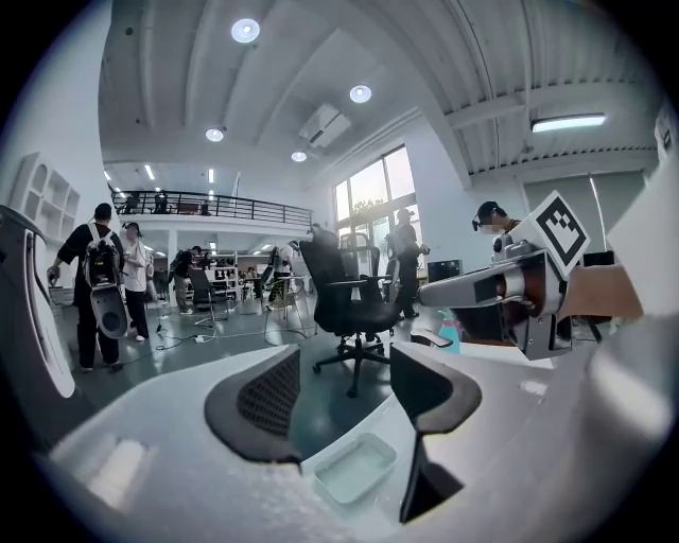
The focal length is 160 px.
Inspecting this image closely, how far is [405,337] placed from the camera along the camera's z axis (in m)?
1.700

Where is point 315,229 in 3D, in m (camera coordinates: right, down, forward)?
(-0.207, -0.290, 1.230)

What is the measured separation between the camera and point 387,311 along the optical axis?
3.611 feet

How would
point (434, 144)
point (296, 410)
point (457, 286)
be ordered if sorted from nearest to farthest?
point (457, 286) → point (296, 410) → point (434, 144)

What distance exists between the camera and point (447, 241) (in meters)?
3.181

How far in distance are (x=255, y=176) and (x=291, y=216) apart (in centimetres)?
215.3

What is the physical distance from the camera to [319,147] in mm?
5213

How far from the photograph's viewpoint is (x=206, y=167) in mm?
4182

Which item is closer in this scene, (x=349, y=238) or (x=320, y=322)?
(x=320, y=322)

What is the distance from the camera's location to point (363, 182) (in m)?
5.313

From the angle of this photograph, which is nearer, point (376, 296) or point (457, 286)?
point (457, 286)

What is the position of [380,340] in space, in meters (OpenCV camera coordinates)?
(0.396, 0.774, 1.545)

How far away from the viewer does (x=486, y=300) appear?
0.391 ft

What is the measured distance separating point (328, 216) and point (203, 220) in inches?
176.18

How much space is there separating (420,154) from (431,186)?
3.137ft

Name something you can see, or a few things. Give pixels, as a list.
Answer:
- tray (355, 467)

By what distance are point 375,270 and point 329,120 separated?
16.209 feet

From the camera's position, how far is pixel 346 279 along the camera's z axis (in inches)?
58.69
